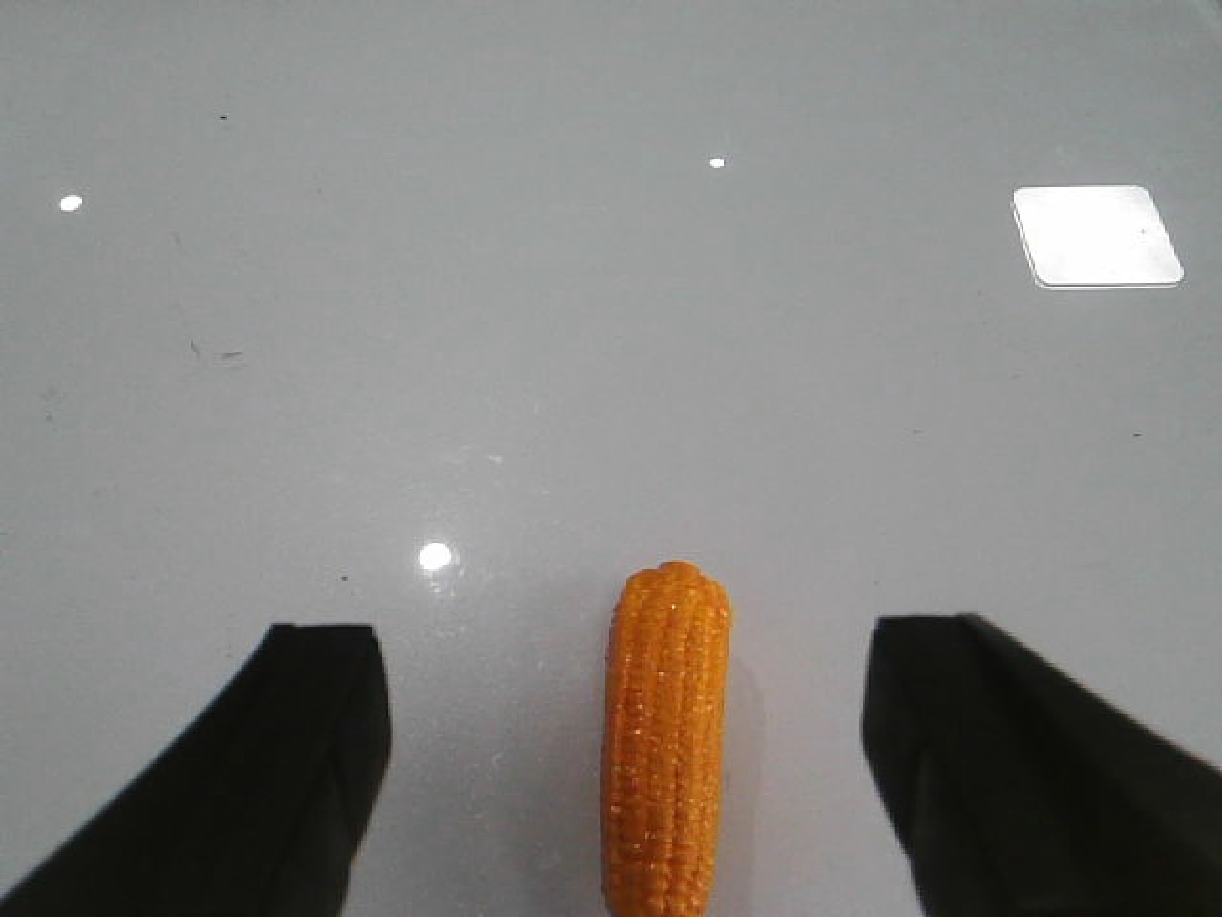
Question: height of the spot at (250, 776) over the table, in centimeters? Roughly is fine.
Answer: 28 centimeters.

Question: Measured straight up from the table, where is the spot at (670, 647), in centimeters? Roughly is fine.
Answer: 4 centimeters.

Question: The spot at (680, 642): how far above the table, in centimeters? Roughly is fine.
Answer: 4 centimeters.

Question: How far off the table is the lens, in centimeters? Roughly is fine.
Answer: 36 centimeters.

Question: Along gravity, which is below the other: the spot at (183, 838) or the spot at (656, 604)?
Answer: The spot at (656, 604).

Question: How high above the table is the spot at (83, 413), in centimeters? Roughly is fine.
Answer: 0 centimeters.

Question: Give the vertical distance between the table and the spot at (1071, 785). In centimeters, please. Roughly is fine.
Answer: 28 centimeters.

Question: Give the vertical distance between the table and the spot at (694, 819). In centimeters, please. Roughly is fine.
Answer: 3 centimeters.

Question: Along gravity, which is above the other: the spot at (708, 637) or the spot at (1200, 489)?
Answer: The spot at (708, 637).

